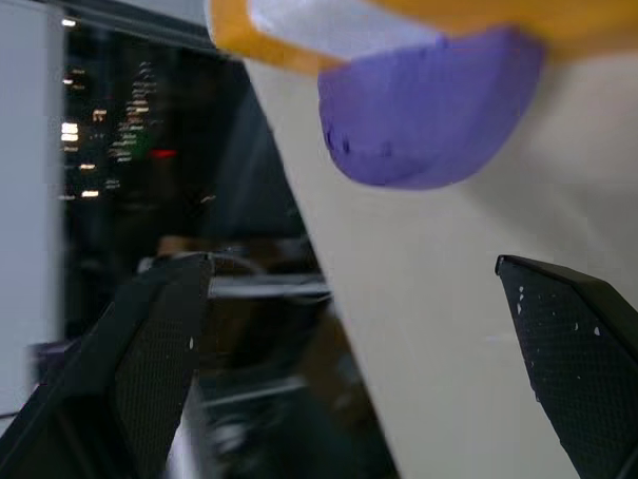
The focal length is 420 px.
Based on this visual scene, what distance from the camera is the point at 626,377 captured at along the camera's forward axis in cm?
6.2

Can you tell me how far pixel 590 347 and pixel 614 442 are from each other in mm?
14

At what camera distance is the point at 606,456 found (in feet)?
0.22

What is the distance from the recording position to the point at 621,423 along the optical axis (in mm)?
63

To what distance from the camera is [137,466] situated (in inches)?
2.51

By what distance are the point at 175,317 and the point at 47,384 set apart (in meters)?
0.02

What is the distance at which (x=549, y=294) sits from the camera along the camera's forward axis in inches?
3.23

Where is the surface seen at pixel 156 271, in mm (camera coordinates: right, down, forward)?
(-33, 7, 83)

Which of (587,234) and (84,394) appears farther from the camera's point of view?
(587,234)

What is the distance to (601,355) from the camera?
0.07 m

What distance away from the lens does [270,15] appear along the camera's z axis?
148 millimetres

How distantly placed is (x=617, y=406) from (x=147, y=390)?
74mm

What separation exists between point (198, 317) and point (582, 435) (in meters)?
0.08

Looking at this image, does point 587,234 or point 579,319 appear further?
point 587,234

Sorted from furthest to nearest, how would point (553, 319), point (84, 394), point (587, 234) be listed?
point (587, 234) > point (553, 319) > point (84, 394)

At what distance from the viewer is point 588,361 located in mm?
70

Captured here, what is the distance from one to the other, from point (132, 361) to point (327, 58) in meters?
0.15

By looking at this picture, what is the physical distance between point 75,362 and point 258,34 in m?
0.14

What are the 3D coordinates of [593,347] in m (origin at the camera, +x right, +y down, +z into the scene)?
(0.046, 0.018, 0.069)

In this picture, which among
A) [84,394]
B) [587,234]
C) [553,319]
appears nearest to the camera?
[84,394]

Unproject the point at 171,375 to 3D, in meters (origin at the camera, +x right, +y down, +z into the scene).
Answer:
(-0.027, 0.025, 0.076)

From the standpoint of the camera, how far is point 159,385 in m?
0.07
